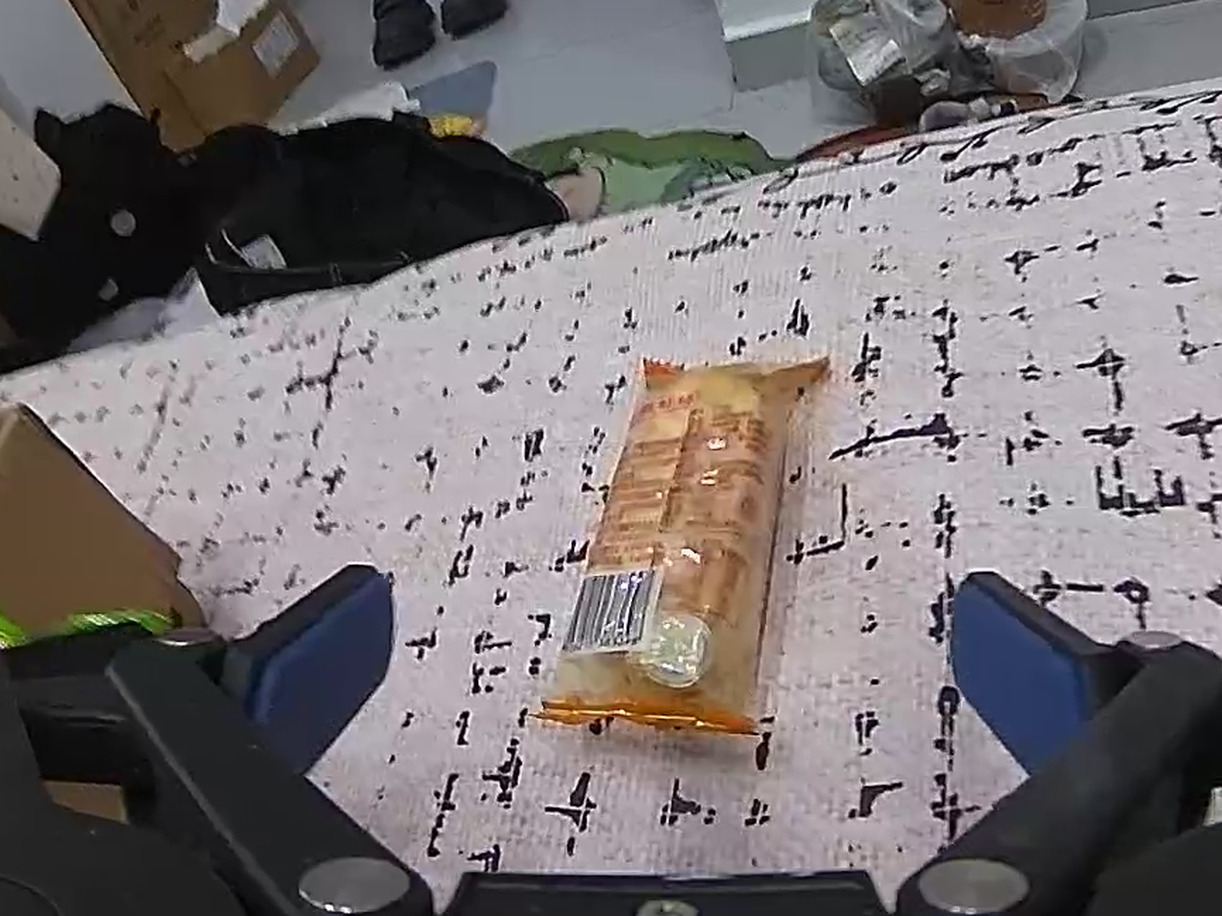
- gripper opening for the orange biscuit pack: 4 centimeters.
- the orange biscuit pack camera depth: 22 centimeters.
